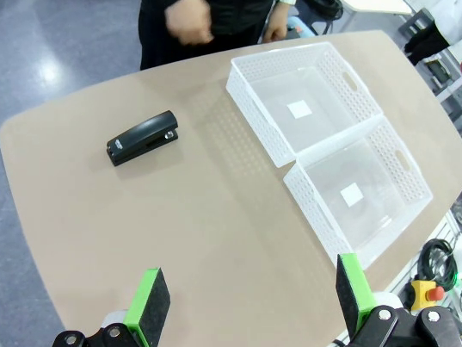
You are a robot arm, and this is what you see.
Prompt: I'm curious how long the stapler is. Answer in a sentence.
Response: It's about 11.7 centimetres long.

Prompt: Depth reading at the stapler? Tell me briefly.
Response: Close to 46.0 centimetres.

